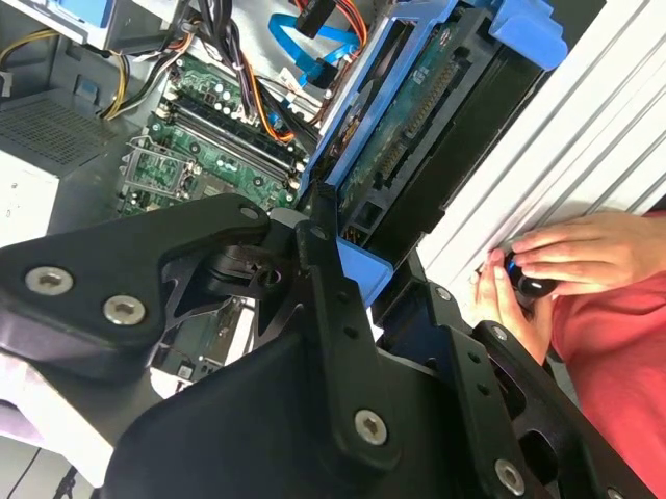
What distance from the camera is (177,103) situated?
403 millimetres

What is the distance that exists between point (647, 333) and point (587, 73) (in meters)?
0.423

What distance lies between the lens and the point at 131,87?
41.6 centimetres

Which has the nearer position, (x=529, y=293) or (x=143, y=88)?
(x=143, y=88)

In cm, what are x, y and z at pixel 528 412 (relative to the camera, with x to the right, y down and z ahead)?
(4.8, 4.0, 10.0)

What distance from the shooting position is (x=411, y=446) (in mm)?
71

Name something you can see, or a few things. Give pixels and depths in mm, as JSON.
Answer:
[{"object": "disk", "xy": [416, 115], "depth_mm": 112}]

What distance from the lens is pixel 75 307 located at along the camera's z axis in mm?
62

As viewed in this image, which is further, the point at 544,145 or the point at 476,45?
the point at 544,145

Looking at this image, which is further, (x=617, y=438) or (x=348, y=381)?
(x=617, y=438)

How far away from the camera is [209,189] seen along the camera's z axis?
463 millimetres

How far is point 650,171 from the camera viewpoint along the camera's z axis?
460 millimetres

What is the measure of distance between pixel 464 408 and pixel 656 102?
0.501m

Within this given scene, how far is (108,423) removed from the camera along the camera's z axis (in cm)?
6.0

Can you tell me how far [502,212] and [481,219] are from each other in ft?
0.082

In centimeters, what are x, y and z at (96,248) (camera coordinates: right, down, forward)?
(-4.2, 0.0, 7.4)

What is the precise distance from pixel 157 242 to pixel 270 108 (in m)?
0.321

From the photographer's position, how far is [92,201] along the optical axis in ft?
1.314
